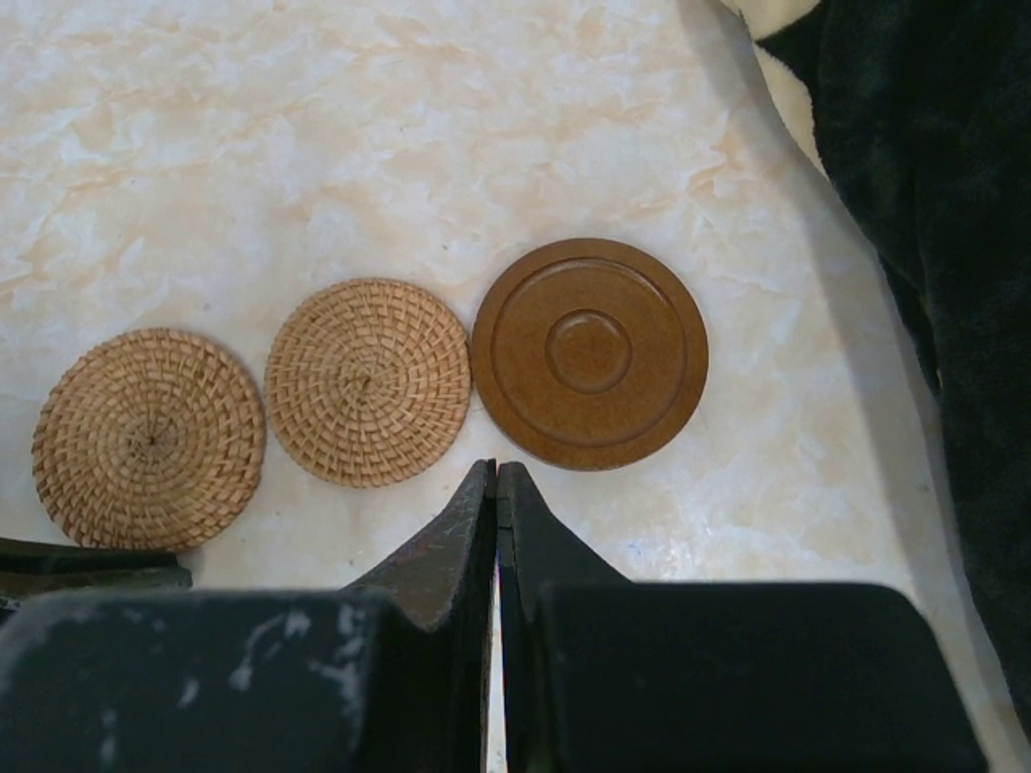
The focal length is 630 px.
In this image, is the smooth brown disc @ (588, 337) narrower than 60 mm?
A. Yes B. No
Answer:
B
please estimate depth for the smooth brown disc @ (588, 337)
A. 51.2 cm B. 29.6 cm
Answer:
B
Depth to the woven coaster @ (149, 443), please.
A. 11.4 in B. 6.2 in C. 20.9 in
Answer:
A
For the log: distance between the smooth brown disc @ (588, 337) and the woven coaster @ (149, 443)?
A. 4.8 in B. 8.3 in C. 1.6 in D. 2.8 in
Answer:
B
